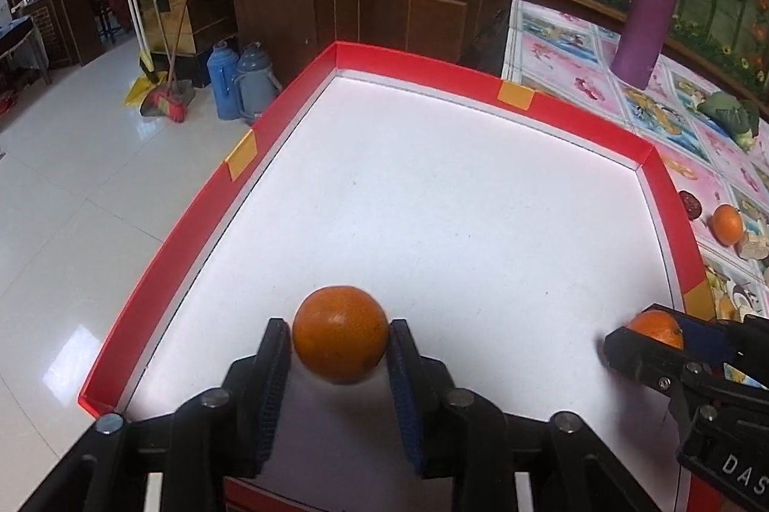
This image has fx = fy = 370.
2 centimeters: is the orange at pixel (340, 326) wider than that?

yes

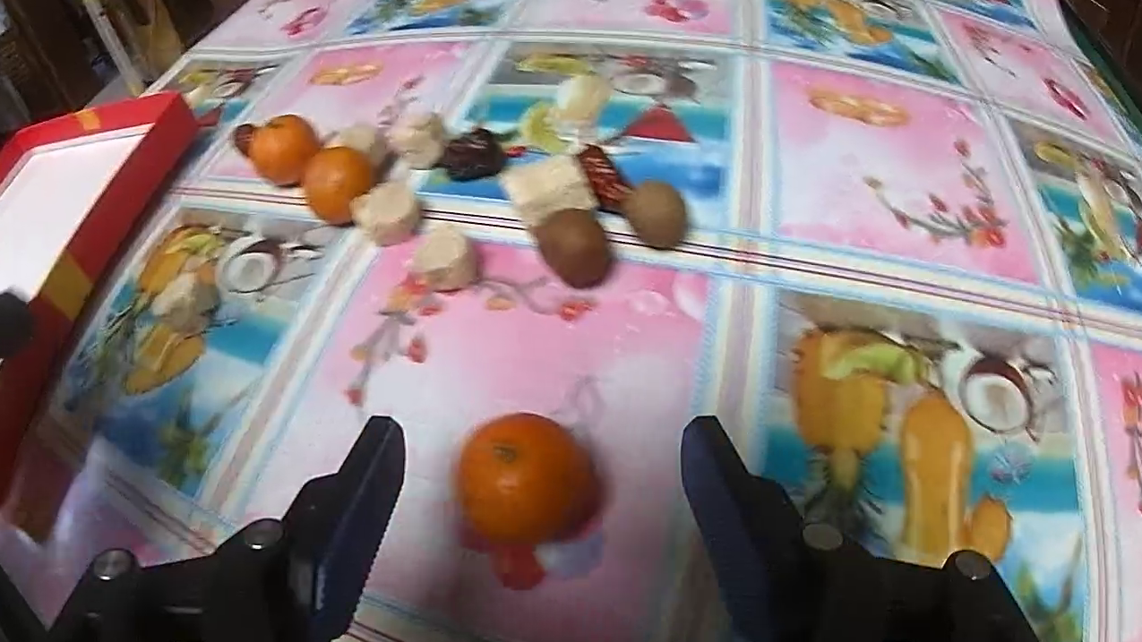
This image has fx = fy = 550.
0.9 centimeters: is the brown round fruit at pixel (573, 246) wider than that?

yes

